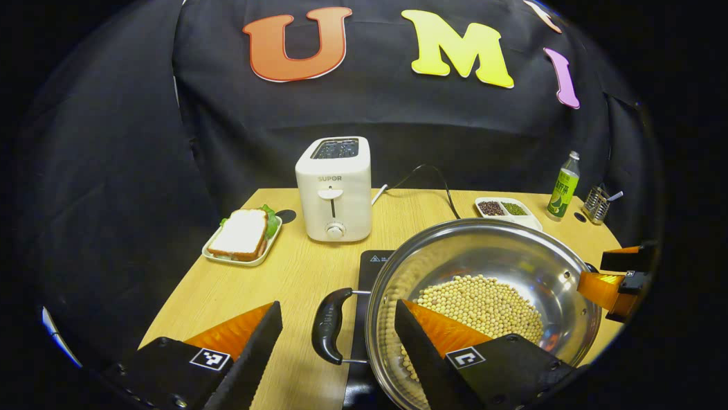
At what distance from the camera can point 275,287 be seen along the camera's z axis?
282 mm

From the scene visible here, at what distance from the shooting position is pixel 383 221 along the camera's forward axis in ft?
1.459

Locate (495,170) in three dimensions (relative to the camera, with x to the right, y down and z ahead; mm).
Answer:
(420, -126, 611)

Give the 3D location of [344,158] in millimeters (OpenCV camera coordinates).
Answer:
(-29, -82, 339)

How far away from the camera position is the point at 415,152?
1.901ft

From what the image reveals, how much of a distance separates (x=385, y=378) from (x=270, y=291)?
0.778 ft

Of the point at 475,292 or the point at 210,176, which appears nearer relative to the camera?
the point at 475,292

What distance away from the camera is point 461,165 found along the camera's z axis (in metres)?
0.603

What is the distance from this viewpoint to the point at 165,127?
1.283ft

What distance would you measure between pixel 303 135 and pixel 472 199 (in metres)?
0.477

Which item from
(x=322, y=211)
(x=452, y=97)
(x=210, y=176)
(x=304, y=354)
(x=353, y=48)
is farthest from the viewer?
(x=210, y=176)

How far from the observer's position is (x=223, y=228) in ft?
1.114

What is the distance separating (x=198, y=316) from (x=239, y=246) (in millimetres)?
148

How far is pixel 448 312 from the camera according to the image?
192 mm

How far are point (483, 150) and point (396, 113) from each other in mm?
289

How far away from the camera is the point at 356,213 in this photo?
35.0 centimetres

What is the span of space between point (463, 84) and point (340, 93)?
0.339 meters

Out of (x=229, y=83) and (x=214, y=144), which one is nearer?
(x=229, y=83)

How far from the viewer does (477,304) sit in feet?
0.644

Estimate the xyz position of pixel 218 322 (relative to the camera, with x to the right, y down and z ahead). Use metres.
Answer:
(-0.193, 0.180, 0.211)

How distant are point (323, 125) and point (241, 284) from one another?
456 millimetres

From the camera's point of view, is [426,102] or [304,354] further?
[426,102]

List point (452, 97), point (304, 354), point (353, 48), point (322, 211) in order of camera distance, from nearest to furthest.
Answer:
1. point (304, 354)
2. point (322, 211)
3. point (353, 48)
4. point (452, 97)
